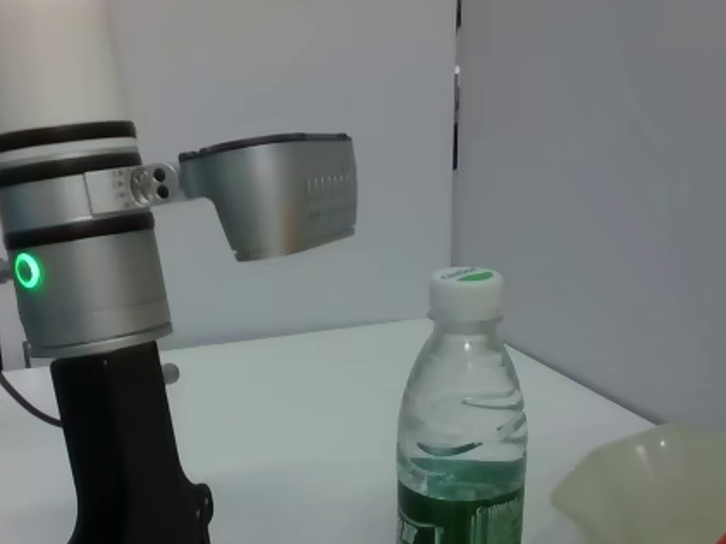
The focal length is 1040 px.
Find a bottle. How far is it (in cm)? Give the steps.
Pixel: (461, 465)
Endpoints: (398, 455), (525, 460)
Span in the image = √((525 − 398)² + (460 − 455)²) = 127 px
Real span ≈ 5.8 cm
Depth = focal length × real span / span in the image = 1040 × 5.8 / 127 = 47.5 cm
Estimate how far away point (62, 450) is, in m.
0.739
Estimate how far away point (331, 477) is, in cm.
69.1
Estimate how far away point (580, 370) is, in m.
0.853
